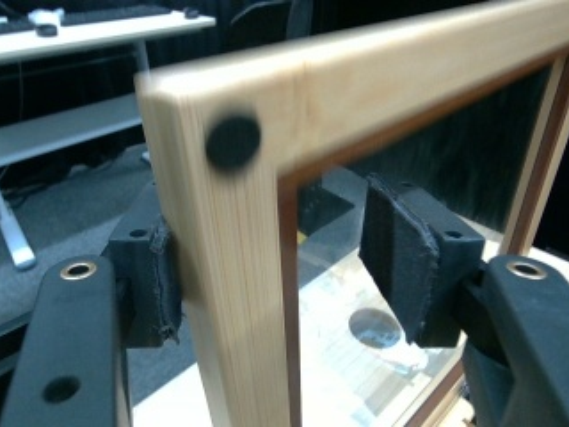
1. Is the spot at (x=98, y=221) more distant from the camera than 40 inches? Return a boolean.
true
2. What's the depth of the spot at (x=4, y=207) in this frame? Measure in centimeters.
149.4
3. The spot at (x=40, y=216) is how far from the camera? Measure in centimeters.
160.2
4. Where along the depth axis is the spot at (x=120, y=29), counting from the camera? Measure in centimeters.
128.5
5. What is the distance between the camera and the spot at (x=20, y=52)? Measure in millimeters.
1044
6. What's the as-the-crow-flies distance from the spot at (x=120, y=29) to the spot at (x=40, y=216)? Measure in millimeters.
880
